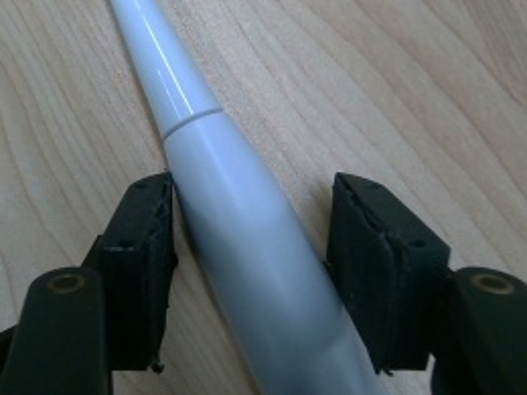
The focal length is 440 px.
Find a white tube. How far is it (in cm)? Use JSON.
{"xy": [292, 329], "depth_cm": 8.2}
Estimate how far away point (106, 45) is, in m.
0.118
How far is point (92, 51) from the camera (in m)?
0.117
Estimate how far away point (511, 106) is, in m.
0.116
